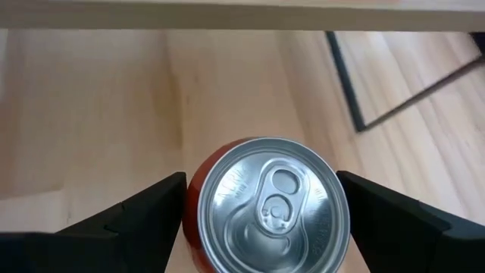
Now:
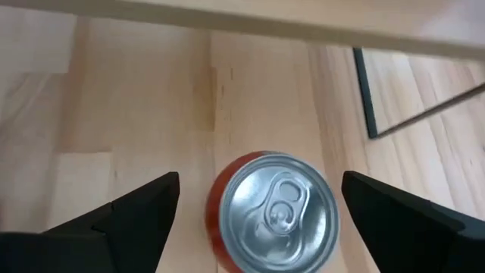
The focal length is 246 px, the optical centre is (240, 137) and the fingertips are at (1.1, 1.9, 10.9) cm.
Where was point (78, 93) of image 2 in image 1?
[17, 126]
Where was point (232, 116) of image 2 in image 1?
[201, 128]
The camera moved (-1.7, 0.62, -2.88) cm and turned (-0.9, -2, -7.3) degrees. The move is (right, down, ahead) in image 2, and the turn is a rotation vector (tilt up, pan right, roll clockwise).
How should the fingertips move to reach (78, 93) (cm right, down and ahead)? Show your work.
Same point in image 1: (17, 126)
Lens distortion: small
Without the rotation = (17, 126) rotated by (0.9, 2, 7.3) degrees = (35, 96)
Shift in x = 35 - 78 = -43 px
Pixels from centre = 35 - 240 = -205 px
Depth = (focal length * move right - pixels from centre * move ahead) / shift = (246 * (-1.7) - (-205) * (-2.88)) / (-43) = (-418.2 - 590.4) / (-43) = -1008.6 / (-43) = 23.5 cm
Right of the camera: about -15.7 cm
Down from the camera: about -4.2 cm
Offset = (right, down, depth) - fingertips = (-15.7, -4.2, 23.5) - (1.1, 1.9, 10.9) = (-16.8, -6.1, 12.6) cm
Would closing now pinch that exact spot? no
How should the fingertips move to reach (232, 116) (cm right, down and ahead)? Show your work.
Same point in image 1: (201, 128)
Lens distortion: small
Without the rotation = (201, 128) rotated by (0.9, 2, 7.3) degrees = (211, 120)
Shift in x = 211 - 232 = -21 px
Pixels from centre = 211 - 240 = -29 px
Depth = (focal length * move right - pixels from centre * move ahead) / shift = (246 * (-1.7) - (-29) * (-2.88)) / (-21) = (-418.2 - 83.52) / (-21) = -501.72 / (-21) = 23.9 cm
Right of the camera = (x - centre x) * depth / focal length = (232 - 240) * 23.9 / 246 = -0.8 cm
Down from the camera = (y - centre y) * depth / focal length = (116 - 137) * 23.9 / 246 = -2.0 cm
Offset = (right, down, depth) - fingertips = (-0.8, -2.0, 23.9) - (1.1, 1.9, 10.9) = (-1.9, -3.9, 13.0) cm
Would closing now pinch that exact spot? no
